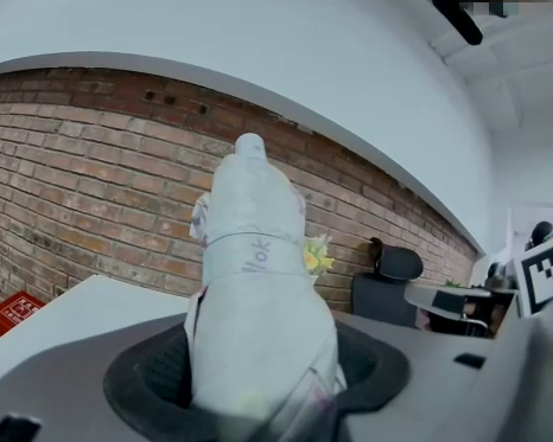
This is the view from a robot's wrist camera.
Input: Is point (268, 305) more distant from the camera than 6.4 inches? Write 1 for yes and 0 for no.
Output: 0
Input: Is the umbrella at (255, 312) more distant from the camera than 6 inches? Write 1 for yes and 0 for no.
Output: 0
Input: Is point (145, 328) more distant from the camera than 1 inch? Write 1 for yes and 0 for no.
Output: 1
Input: Is point (330, 286) more distant from the camera than 60 inches? Write 1 for yes and 0 for no.
Output: 0
Input: Is point (353, 269) more distant from the camera than 72 inches? Write 1 for yes and 0 for no.
Output: 0
Input: Is point (360, 88) more distant from the camera than 35 inches? Write 1 for yes and 0 for no.
Output: 0
